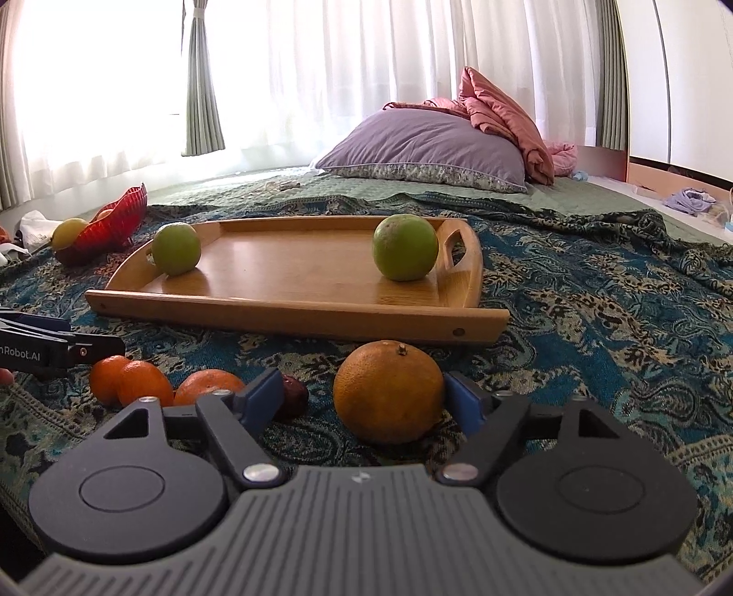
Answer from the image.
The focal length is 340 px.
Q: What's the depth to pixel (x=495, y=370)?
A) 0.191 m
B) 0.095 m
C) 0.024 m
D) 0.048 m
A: A)
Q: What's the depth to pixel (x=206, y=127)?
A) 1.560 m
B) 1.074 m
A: A)
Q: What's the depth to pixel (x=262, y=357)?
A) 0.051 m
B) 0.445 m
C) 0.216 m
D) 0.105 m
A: C)
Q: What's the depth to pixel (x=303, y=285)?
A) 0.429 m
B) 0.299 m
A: B)
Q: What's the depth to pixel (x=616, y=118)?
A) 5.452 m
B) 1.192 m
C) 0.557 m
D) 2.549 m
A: B)
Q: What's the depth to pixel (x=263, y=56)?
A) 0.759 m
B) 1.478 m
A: B)
